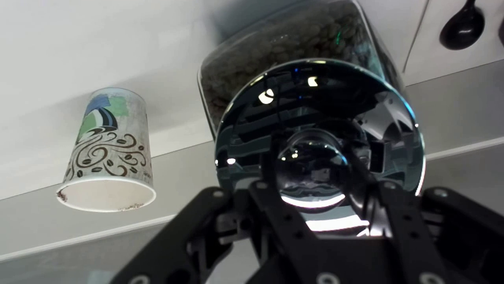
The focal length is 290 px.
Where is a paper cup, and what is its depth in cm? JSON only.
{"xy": [112, 142], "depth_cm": 27.4}
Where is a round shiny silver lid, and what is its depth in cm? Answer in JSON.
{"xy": [252, 118], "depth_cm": 17.7}
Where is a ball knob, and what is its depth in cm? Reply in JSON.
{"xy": [313, 177], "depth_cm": 16.7}
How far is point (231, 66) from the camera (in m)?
0.215
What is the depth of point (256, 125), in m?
0.177
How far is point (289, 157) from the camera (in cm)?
16.7
